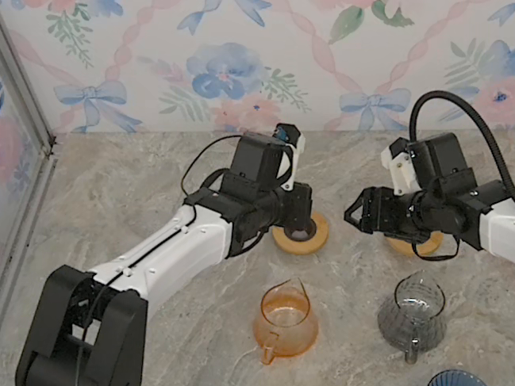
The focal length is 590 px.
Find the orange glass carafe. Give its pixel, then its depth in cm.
(286, 329), 95.1 cm
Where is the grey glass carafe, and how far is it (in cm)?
(410, 322), 88.3 cm
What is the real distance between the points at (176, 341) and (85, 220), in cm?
31.2
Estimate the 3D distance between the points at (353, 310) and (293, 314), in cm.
10.1
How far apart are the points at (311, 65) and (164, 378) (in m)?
0.62
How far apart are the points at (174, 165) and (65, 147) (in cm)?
23.8
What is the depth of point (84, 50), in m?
1.10
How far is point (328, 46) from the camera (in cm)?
110.0
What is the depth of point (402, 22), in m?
1.07
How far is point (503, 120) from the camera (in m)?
1.25
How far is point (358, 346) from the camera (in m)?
0.94
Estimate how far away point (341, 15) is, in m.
1.05
